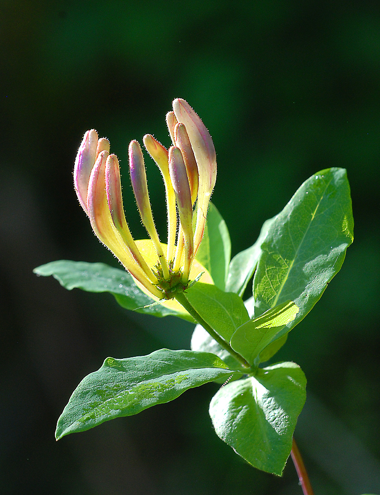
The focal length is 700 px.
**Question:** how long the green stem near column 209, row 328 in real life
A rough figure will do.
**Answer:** roughly 0.02 m

